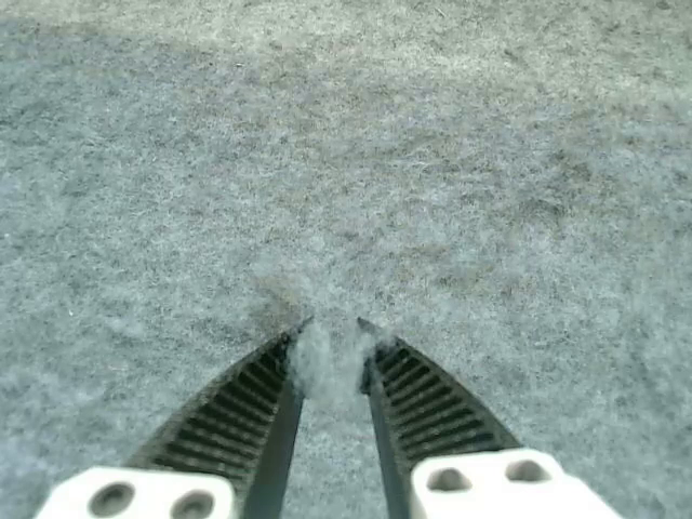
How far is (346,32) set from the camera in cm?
21.8

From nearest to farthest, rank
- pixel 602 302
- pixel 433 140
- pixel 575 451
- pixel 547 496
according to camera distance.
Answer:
pixel 547 496, pixel 575 451, pixel 602 302, pixel 433 140

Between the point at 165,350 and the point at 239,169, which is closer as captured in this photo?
the point at 165,350

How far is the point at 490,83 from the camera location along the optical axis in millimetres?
212

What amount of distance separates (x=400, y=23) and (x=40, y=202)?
167 millimetres

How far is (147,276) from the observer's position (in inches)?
6.72

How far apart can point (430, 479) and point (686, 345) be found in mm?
146

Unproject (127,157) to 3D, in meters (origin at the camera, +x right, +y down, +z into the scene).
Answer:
(-0.084, -0.039, 0.188)

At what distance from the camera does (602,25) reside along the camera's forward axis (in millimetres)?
229

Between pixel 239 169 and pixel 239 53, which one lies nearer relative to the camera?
pixel 239 169

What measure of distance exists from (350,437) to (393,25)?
0.578 ft

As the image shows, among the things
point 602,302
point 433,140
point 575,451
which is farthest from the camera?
point 433,140

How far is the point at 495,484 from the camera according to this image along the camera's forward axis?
71 mm

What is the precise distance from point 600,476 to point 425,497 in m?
0.116

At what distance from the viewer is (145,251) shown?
17.4 cm

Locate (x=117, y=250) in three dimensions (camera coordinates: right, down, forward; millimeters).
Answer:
(-81, -3, 174)

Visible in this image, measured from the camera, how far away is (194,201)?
182 mm

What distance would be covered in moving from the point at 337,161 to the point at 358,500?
12.0cm

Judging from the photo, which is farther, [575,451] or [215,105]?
[215,105]

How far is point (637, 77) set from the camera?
8.59 inches

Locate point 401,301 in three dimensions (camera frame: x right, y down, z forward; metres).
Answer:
(0.020, 0.015, 0.172)

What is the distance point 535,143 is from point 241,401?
161 millimetres

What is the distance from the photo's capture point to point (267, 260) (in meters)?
0.175
